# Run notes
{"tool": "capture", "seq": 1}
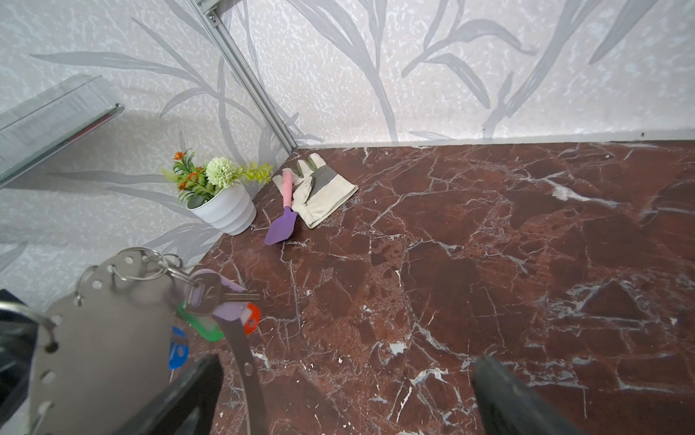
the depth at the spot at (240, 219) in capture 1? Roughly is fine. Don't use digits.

Sixty-two centimetres.

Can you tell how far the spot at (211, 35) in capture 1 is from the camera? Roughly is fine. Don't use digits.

Sixty-six centimetres.

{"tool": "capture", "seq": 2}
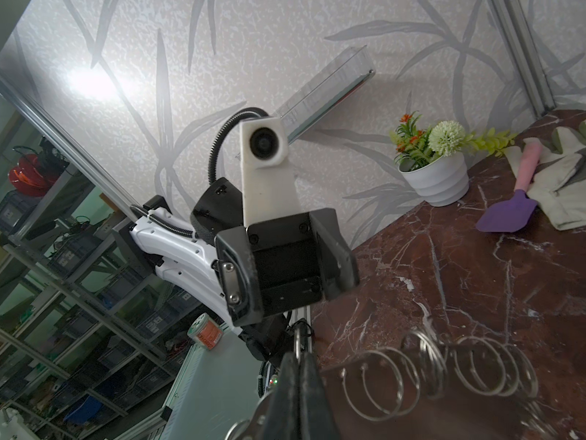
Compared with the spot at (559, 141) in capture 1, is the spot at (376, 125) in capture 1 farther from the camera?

Yes.

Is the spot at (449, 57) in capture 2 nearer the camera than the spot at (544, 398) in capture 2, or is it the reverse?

The spot at (544, 398) in capture 2.

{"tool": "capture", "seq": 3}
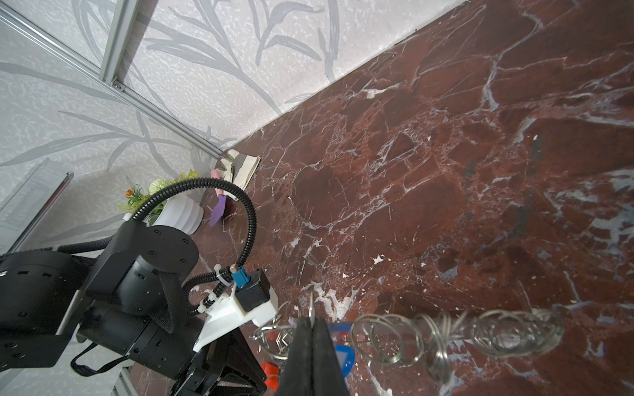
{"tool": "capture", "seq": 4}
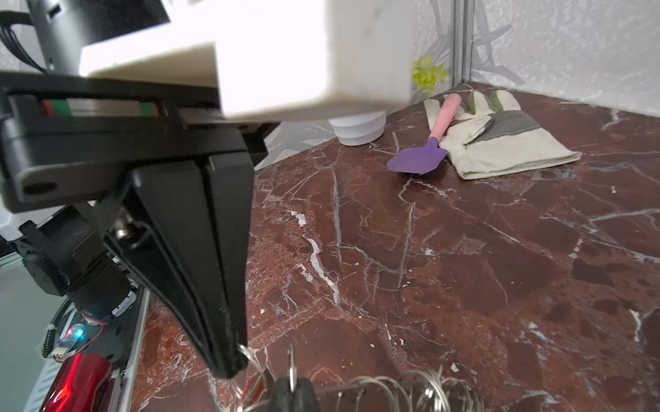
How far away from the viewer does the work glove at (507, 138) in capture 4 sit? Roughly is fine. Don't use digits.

Forty-eight centimetres.

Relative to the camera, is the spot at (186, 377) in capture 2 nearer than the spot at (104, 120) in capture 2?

No.

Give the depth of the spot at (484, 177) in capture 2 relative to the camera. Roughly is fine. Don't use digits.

Fifty-five centimetres.

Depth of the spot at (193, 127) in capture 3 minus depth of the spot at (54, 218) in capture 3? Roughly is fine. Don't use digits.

Twenty-six centimetres.

